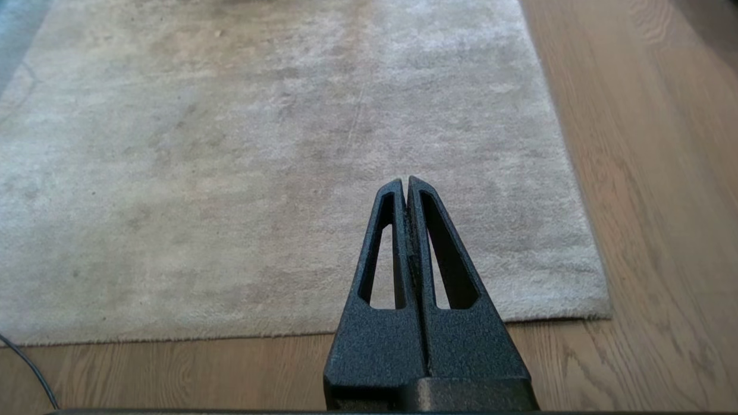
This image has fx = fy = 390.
Input: Judge whether the spot at pixel <114, 81> lies more than 200 centimeters away from the camera. Yes or no?
Output: no
Input: i need the depth for the spot at pixel <511, 40>
Give it in cm.
Output: 98 centimeters
Input: what depth is the spot at pixel <258, 313> at
Give it in cm.
Output: 71 centimeters
Input: Work out which of the spot at pixel <132, 303> and the spot at pixel <520, 77> is closer to the camera.
Output: the spot at pixel <132, 303>
Input: From where this photo was taken, how far away is the spot at pixel <84, 302>? Give it in cm.
Output: 76 centimeters
Input: depth of the spot at pixel <659, 195>
Give it in cm.
Output: 75 centimeters
